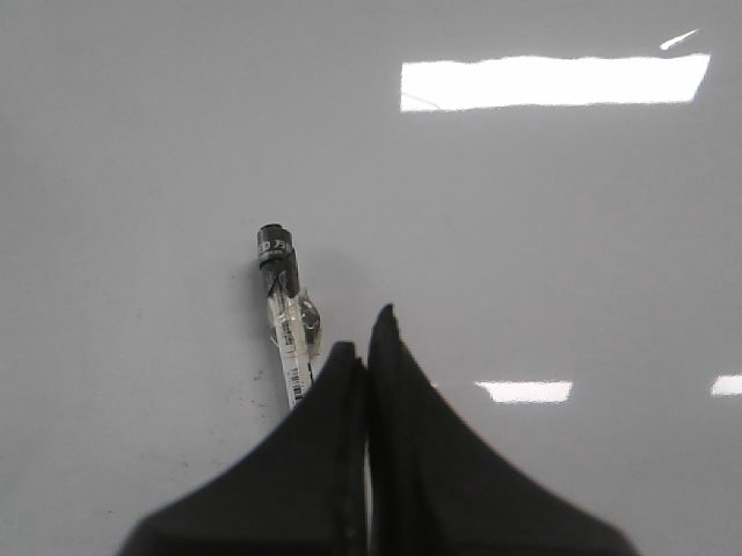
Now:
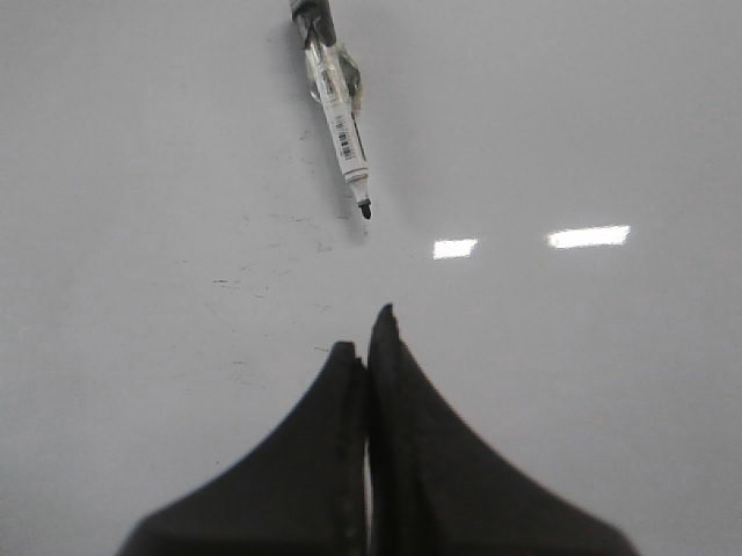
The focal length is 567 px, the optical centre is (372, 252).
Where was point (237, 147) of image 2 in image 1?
[186, 385]
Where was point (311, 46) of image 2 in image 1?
[274, 296]
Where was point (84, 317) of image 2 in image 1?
out of view
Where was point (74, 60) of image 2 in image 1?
[29, 283]
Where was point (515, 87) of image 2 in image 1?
[468, 343]
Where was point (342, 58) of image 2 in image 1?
[304, 305]
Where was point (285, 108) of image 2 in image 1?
[242, 346]
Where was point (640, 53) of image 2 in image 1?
[582, 320]
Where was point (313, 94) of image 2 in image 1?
[272, 338]
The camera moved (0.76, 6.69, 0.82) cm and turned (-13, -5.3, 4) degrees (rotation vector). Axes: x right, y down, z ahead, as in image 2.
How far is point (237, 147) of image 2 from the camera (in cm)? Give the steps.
Match in image 1: (186, 385)
Lens distortion: small
With the camera's turn undone = (186, 385) rotated by (13, 5.3, -4) degrees = (252, 263)
Disparity in y = 263 - 147 = 116 px
Pixels from centre = 263 - 252 = 11 px
Depth = (focal length × move down - pixels from centre × move ahead) / disparity = (567 × 6.69 - 11 × 0.82) / 116 = (3793.23 - 9.02) / 116 = 3784.21 / 116 = 32.6 cm
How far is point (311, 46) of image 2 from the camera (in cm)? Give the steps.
Match in image 1: (274, 296)
Lens distortion: small
With the camera's turn undone = (274, 296) rotated by (13, 5.3, -4) degrees = (326, 172)
Disparity in y = 172 - 46 = 126 px
Pixels from centre = 172 - 252 = -80 px
Depth = (focal length × move down - pixels from centre × move ahead) / disparity = (567 × 6.69 - (-80) × 0.82) / 126 = (3793.23 - (-65.6)) / 126 = 3858.83 / 126 = 30.6 cm
